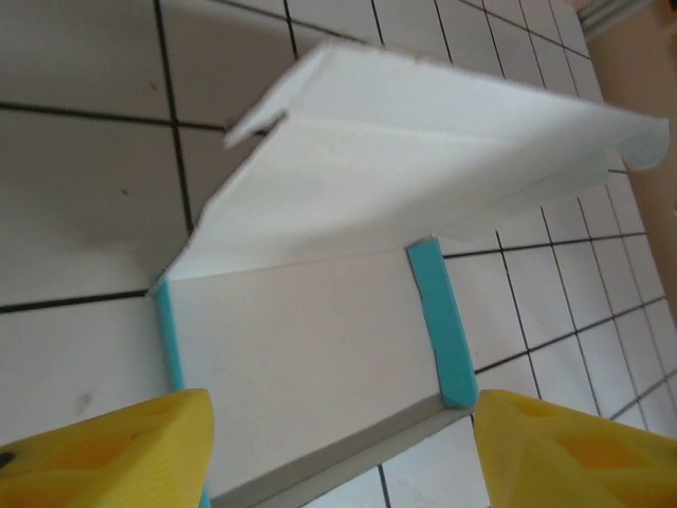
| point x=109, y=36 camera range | 24.1 cm. |
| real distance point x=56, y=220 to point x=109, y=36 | 11.6 cm. |
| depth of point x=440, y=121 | 12.8 cm. |
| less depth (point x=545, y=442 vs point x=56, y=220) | Point x=545, y=442. |
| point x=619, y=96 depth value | 69.3 cm. |
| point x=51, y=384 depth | 18.9 cm. |
